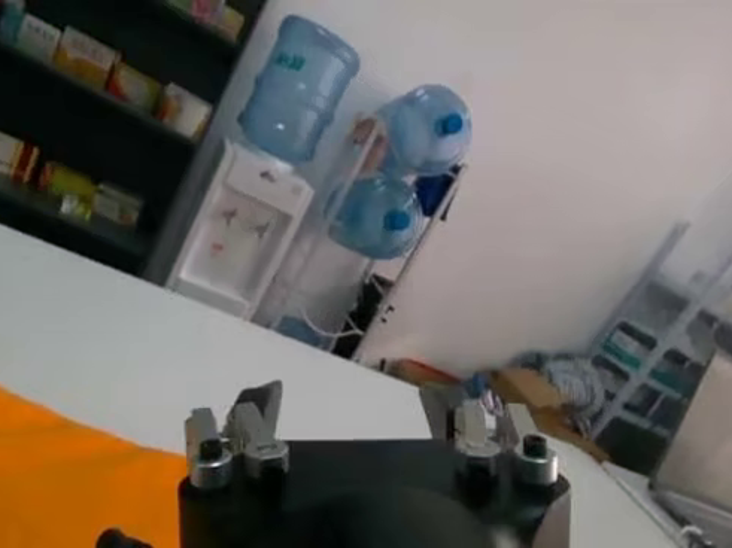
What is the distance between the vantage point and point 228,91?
1.570m

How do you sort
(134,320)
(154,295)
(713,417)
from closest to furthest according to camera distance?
1. (134,320)
2. (154,295)
3. (713,417)

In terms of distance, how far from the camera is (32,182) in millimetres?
1460

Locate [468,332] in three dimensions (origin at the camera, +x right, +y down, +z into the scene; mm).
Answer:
(468, 272, 2308)

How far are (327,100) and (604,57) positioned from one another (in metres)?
1.209

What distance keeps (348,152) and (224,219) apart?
0.473 metres

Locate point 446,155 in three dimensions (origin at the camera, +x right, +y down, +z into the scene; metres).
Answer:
(0.239, -0.356, 1.511)

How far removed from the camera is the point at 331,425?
47.9 centimetres

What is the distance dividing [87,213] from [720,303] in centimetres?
269.8

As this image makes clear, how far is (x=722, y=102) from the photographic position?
222.1 centimetres

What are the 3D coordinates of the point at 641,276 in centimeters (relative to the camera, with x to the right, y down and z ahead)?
(132.5, 1.2, 246.8)

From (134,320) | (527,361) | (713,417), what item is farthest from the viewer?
(527,361)

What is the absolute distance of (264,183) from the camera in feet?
4.609

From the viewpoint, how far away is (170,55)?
1516mm

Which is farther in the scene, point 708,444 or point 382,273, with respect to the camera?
point 382,273

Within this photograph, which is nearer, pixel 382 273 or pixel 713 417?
pixel 713 417

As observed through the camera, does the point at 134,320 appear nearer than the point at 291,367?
Yes

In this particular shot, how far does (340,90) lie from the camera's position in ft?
4.846

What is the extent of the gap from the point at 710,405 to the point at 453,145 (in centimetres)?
94.1

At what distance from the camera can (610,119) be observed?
6.883 feet

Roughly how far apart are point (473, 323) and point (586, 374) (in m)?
0.608

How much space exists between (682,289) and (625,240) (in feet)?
1.589

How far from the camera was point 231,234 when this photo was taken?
57.48 inches
